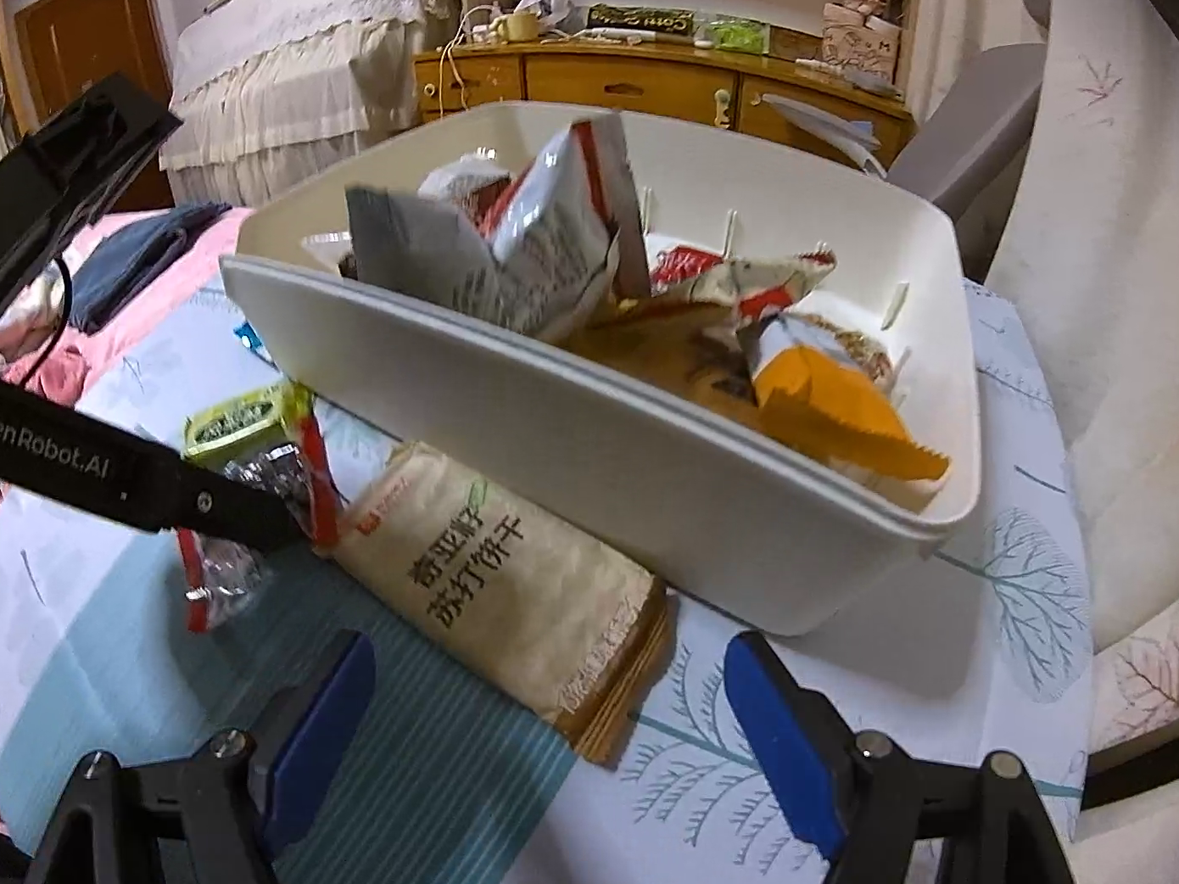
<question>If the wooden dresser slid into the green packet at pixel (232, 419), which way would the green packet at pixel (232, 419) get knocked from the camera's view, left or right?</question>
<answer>left</answer>
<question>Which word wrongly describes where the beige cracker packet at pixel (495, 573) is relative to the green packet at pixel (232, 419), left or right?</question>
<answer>left</answer>
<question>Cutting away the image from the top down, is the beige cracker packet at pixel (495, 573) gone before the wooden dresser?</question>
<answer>no</answer>
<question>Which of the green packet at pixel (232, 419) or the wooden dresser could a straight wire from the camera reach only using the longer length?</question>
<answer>the wooden dresser</answer>
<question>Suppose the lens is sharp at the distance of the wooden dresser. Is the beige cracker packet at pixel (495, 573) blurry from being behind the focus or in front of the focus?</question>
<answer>in front of the focus</answer>
